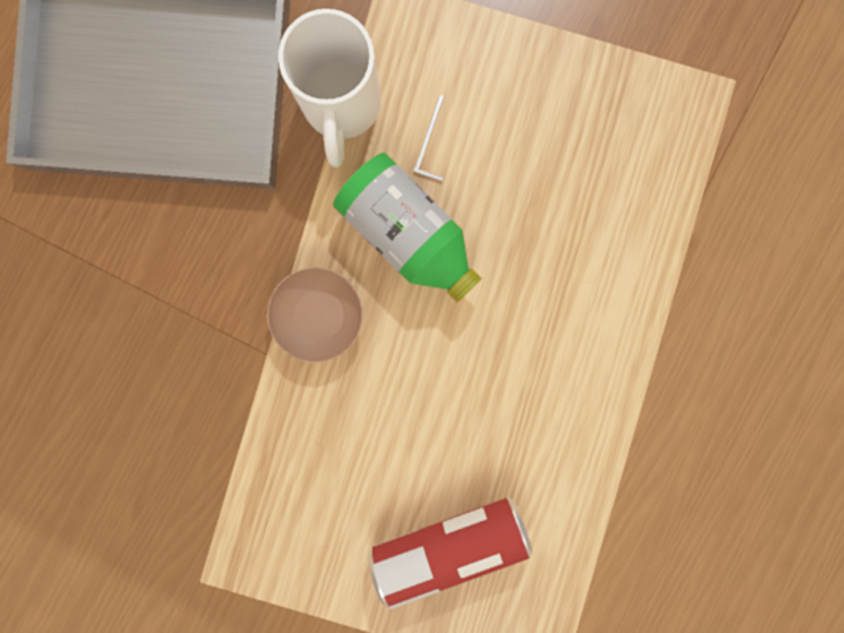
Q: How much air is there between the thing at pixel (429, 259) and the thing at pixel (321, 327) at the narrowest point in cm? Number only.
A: 3.6
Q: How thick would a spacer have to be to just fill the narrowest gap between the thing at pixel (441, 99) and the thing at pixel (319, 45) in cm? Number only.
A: 4.7
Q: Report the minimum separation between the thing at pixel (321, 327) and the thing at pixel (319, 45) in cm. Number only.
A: 8.6
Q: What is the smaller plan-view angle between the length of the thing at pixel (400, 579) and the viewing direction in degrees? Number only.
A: 66
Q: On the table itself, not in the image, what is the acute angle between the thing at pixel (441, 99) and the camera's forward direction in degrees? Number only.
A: 15
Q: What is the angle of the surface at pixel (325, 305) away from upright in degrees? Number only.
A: 90
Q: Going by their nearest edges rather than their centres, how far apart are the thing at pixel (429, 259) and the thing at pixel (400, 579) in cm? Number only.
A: 17.4
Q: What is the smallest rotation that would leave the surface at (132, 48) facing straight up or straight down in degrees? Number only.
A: 0
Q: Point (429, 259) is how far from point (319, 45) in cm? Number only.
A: 20.4
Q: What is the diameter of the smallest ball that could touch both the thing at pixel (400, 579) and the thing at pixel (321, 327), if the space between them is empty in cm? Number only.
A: 16.4
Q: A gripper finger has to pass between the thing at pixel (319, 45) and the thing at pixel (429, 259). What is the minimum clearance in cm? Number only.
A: 1.7
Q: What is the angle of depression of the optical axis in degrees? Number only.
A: 89
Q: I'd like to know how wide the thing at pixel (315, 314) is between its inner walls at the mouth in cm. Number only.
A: 8.0
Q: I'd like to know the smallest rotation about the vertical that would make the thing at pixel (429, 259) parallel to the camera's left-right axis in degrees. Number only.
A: 45
